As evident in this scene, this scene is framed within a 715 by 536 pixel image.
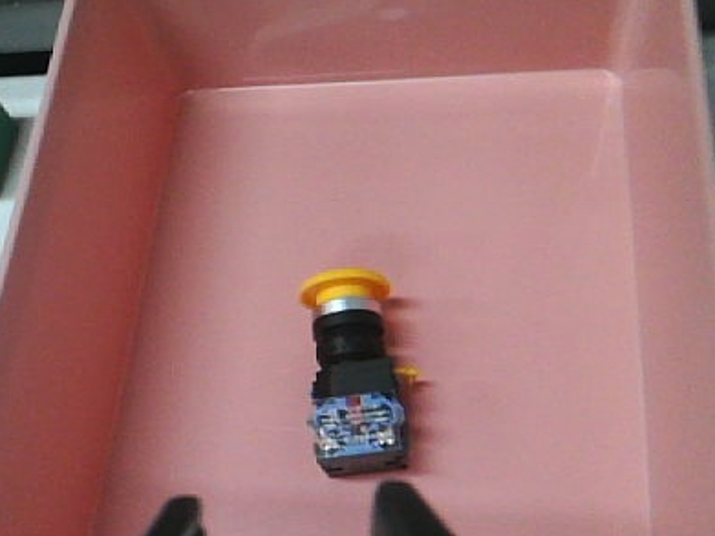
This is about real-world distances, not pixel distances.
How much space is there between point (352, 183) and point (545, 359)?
0.402 feet

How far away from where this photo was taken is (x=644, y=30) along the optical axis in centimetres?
38.3

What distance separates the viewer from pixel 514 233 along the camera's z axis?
1.318 ft

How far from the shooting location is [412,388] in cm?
37.3

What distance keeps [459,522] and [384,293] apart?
0.095 m

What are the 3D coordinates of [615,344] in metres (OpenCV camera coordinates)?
(0.102, 0.031, 0.369)

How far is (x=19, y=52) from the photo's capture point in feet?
1.597

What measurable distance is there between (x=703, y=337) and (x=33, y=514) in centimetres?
23.5

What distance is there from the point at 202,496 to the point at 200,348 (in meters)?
0.067

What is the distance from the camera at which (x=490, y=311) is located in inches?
15.16

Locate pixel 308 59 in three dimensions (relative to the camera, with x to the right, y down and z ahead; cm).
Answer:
(-2.4, -10.1, 44.1)

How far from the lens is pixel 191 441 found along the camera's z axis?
372mm

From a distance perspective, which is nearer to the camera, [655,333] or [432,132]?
[655,333]

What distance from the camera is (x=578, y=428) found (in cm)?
35.4

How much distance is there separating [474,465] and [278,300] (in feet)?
0.369

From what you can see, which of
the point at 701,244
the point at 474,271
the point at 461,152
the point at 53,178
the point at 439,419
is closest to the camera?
the point at 701,244

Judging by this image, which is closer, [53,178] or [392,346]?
[53,178]

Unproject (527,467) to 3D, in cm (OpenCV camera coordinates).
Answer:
(6.5, 7.7, 35.0)

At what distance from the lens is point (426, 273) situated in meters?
0.398

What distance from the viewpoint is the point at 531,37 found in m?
0.422

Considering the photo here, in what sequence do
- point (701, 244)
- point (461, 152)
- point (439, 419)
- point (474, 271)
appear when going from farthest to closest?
point (461, 152) → point (474, 271) → point (439, 419) → point (701, 244)

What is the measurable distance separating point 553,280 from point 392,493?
0.288 meters

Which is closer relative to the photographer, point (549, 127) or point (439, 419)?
point (439, 419)
